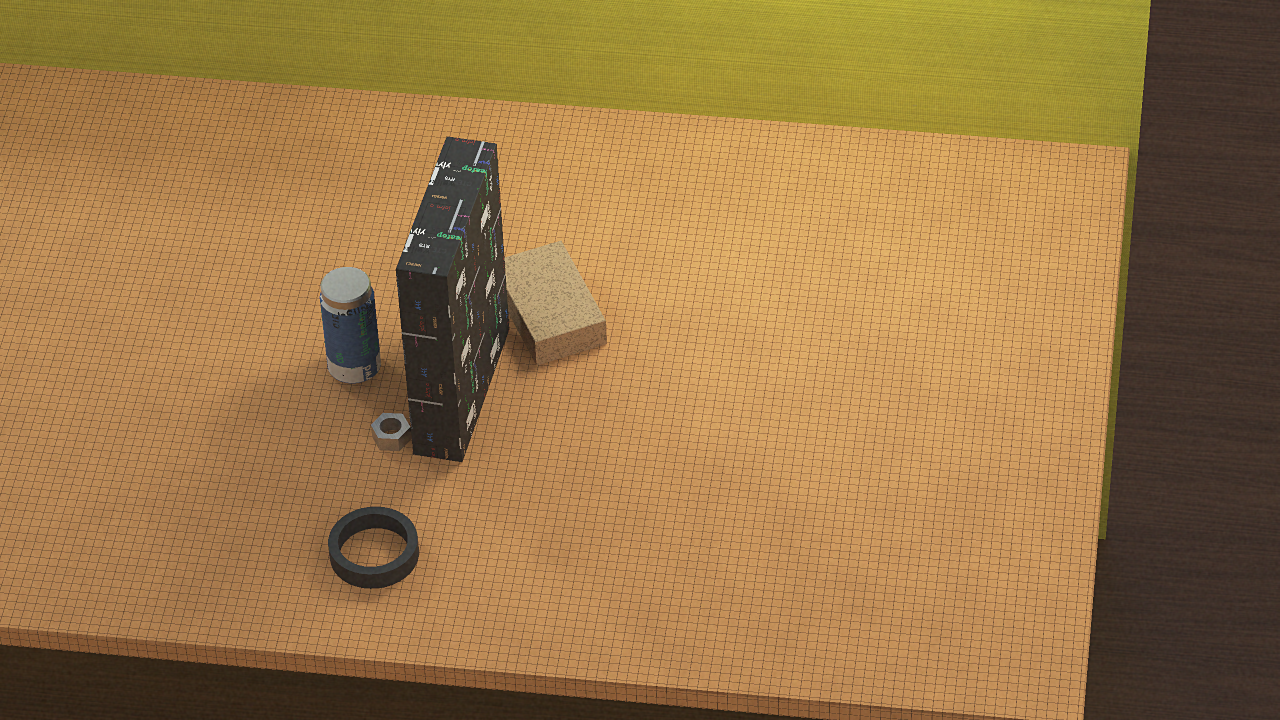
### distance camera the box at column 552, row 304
16 ft.

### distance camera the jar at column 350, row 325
15 ft.

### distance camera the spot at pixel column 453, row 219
15 ft.

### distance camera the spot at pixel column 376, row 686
18 ft.

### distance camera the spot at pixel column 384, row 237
16 ft.

